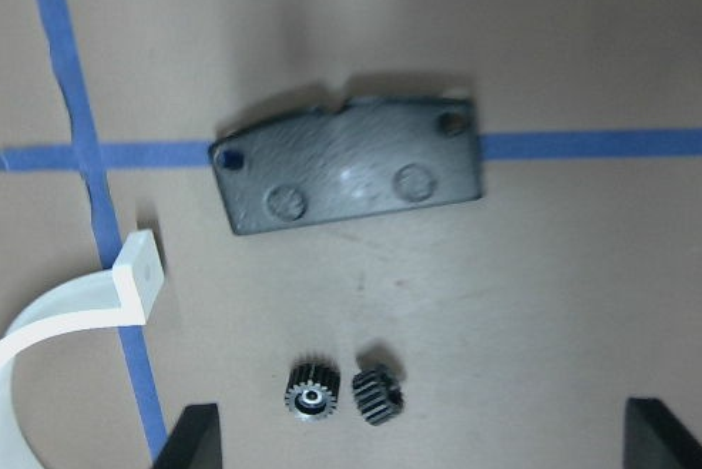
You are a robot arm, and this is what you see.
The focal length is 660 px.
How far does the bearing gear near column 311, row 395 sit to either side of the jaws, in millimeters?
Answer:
Left: 36 mm.
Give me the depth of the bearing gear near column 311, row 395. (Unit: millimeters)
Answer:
Roughly 269 mm.
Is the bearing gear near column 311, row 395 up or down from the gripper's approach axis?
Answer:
Down.
